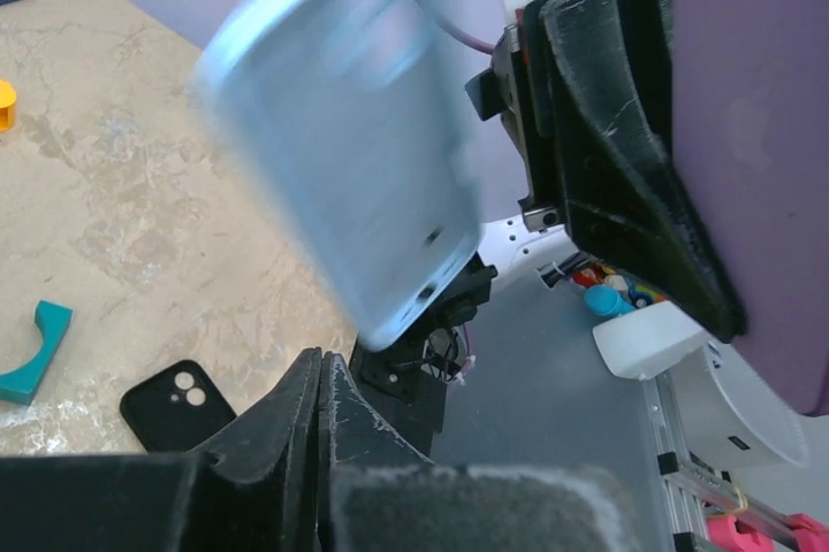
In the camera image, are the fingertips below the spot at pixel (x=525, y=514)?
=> no
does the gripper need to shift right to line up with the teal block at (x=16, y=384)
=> no
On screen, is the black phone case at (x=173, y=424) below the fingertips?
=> yes
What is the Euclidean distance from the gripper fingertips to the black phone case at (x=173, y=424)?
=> 31.0 centimeters
